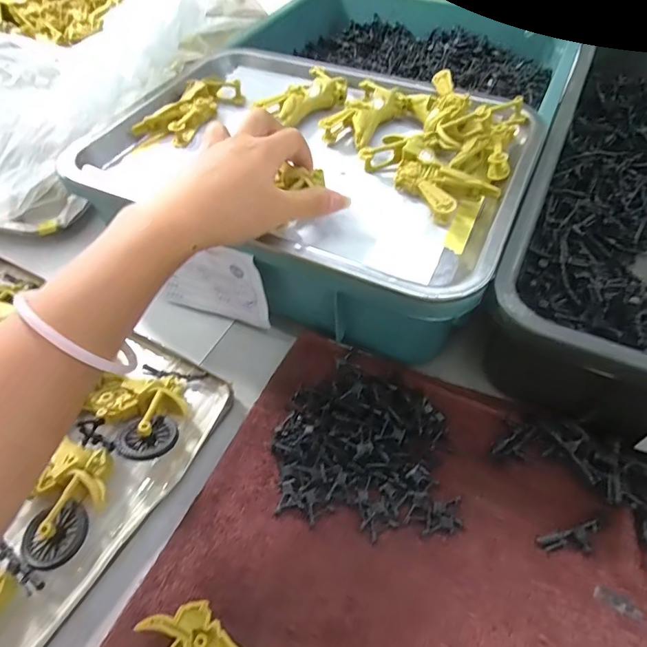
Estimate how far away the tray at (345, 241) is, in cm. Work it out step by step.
Edge pixels: (73, 142), (504, 241)
Physical size ≈ 37.9 cm
Size in the image = √((504 − 73)² + (241 − 142)²) = 442 px
Focal length ≈ 450 px
Depth = focal length × physical size / size in the image = 450 × 37.9 / 442 = 38.6 cm
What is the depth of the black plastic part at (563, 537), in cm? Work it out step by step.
Edge pixels: (536, 544), (599, 524)
Physical size ≈ 4.0 cm
Size in the image = √((599 − 536)² + (544 − 524)²) = 66 px
Depth = focal length × physical size / size in the image = 450 × 4.0 / 66 = 27.3 cm
